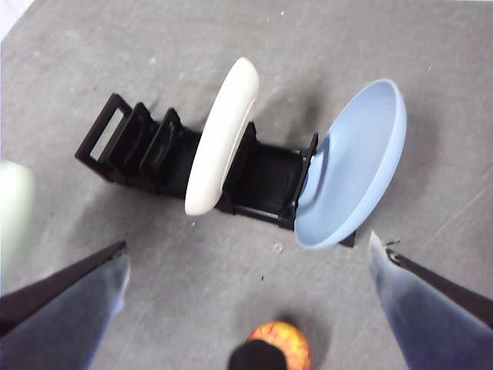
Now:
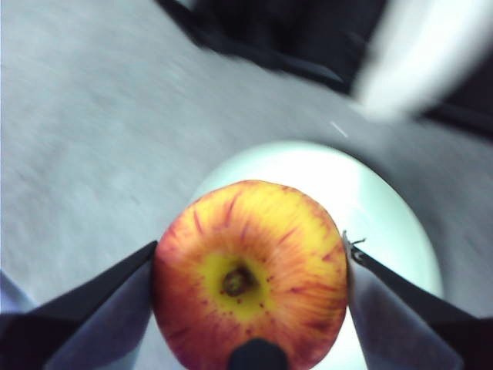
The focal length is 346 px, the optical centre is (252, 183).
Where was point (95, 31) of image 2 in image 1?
[28, 171]
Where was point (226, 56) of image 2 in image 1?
[123, 184]
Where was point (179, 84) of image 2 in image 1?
[91, 204]
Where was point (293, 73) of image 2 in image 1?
[165, 192]
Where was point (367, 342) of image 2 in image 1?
on the gripper
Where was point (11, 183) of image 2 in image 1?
out of view
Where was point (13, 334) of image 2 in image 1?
on the gripper
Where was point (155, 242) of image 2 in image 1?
on the gripper
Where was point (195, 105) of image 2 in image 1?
[102, 217]
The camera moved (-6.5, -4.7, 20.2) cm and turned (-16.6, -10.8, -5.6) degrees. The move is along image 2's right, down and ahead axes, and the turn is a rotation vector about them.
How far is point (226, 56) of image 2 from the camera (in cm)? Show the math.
In image 1: (123, 184)
Lens distortion: small
With the camera's turn undone = (123, 184) rotated by (16.6, 10.8, 5.6) degrees = (195, 74)
Shift in x = 195 - 226 = -31 px
Pixels from centre = 195 - 252 = -57 px
Depth = (focal length * move right - pixels from centre * move ahead) / shift = (346 * (-6.5) - (-57) * 20.2) / (-31) = (-2249 - (-1151.4)) / (-31) = -1097.6 / (-31) = 35.4 cm
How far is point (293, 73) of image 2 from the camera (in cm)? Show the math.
In image 1: (165, 192)
Lens distortion: small
With the camera's turn undone = (165, 192) rotated by (16.6, 10.8, 5.6) degrees = (235, 85)
Shift in x = 235 - 293 = -58 px
Pixels from centre = 235 - 252 = -17 px
Depth = (focal length * move right - pixels from centre * move ahead) / shift = (346 * (-6.5) - (-17) * 20.2) / (-58) = (-2249 - (-343.4)) / (-58) = -1905.6 / (-58) = 32.9 cm
